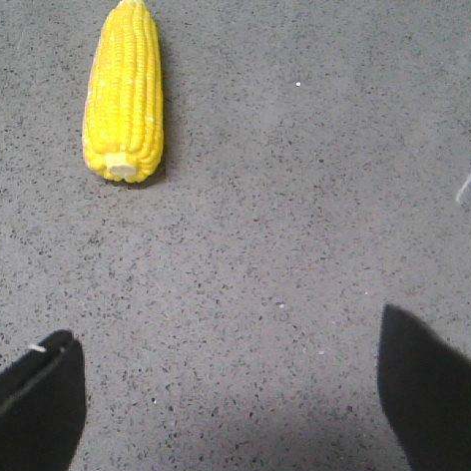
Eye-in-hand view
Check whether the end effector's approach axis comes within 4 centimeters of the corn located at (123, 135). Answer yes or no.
no
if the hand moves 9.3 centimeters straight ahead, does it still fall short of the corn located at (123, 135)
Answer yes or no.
yes
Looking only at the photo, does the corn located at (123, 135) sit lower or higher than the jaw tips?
higher
